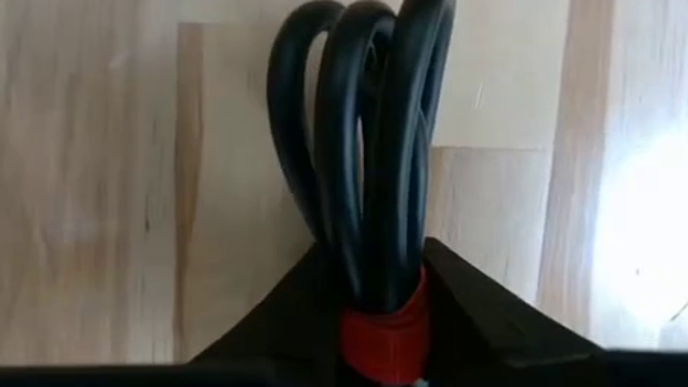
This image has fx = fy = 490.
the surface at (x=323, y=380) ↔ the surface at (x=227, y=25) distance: 5.6 centimetres
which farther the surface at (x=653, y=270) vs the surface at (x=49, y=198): The surface at (x=653, y=270)
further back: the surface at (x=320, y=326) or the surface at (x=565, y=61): The surface at (x=565, y=61)
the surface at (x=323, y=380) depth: 6.7 centimetres
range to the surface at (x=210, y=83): 8.1 centimetres
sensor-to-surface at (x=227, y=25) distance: 7.9 centimetres
